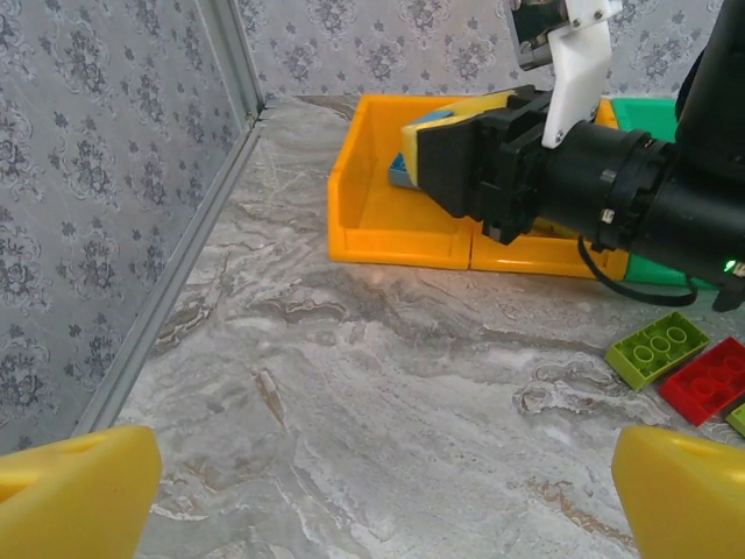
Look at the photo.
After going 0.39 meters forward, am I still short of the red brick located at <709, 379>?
Nope.
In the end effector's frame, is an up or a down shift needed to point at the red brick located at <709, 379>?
Down.
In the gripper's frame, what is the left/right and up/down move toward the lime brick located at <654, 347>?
Right 20.0 centimeters / down 11.7 centimeters.
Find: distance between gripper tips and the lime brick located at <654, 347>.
31.5 centimeters.
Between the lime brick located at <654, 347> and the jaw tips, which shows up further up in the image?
The lime brick located at <654, 347>.
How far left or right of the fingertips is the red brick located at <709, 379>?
Right 22.1 centimeters.
